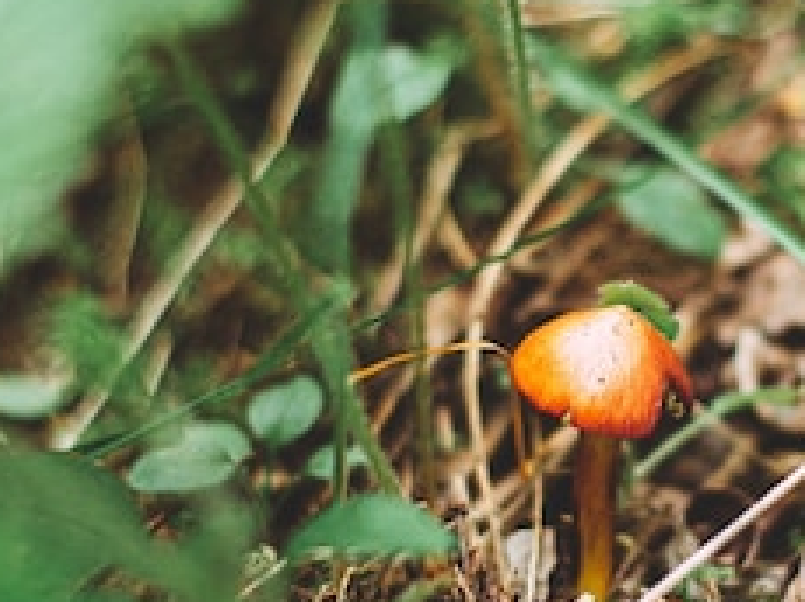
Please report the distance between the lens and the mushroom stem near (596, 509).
Depth: 33 centimetres.
